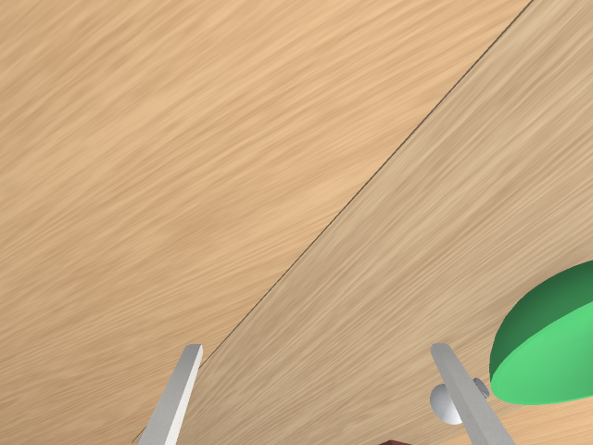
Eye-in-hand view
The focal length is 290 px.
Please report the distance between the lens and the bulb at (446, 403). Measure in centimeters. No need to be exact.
It's 19 centimeters away.
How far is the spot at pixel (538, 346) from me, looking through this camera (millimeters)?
Looks like 169 millimeters.
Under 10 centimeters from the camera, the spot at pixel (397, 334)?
No.
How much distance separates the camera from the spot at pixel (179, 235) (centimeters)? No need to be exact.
The spot at pixel (179, 235) sits about 10 centimeters away.
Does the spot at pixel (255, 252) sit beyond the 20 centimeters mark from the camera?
No.
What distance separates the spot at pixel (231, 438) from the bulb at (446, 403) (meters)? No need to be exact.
It's about 0.16 meters.
